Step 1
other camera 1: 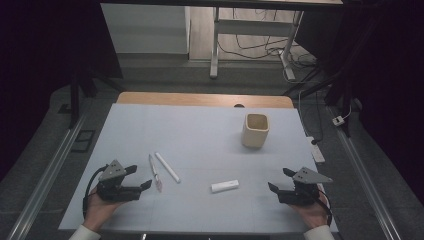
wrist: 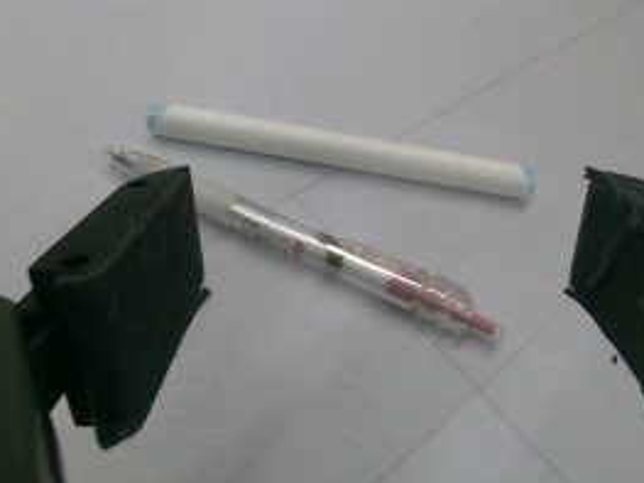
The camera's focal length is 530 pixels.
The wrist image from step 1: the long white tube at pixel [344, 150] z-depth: 0.20 m
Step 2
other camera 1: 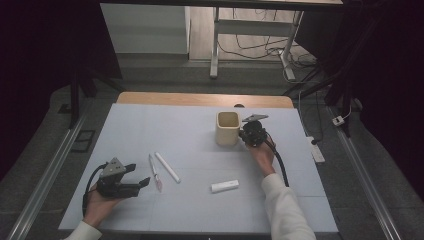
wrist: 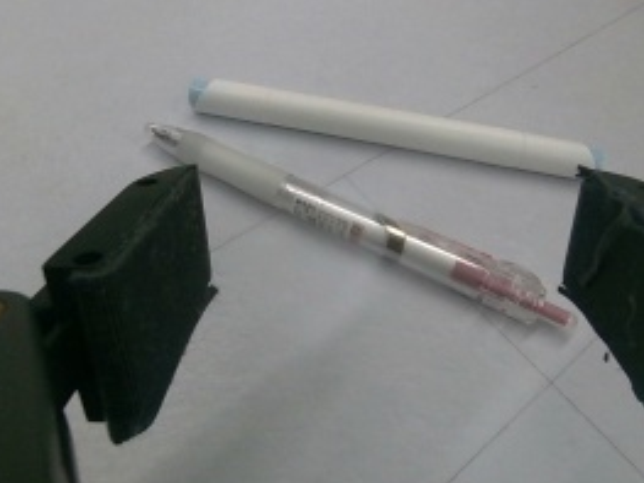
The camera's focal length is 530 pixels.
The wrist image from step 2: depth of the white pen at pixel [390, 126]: 0.19 m
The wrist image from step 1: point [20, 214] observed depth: 0.18 m
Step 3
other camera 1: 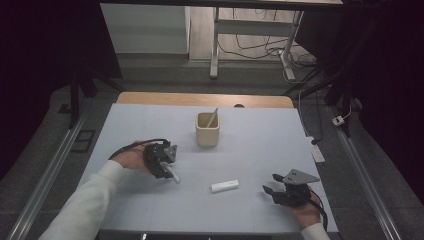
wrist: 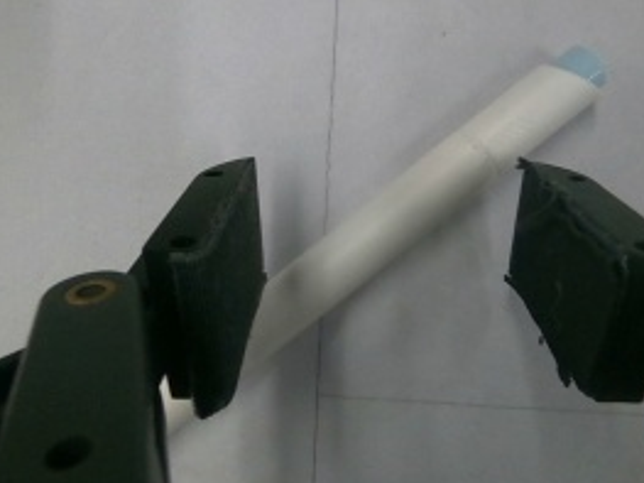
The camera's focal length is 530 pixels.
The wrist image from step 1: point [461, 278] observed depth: 0.18 m
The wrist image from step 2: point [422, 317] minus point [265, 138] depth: -0.04 m
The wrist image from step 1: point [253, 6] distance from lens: 0.26 m
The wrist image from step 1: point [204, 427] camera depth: 0.15 m
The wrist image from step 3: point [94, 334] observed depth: 0.07 m
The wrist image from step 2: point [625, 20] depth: 0.24 m
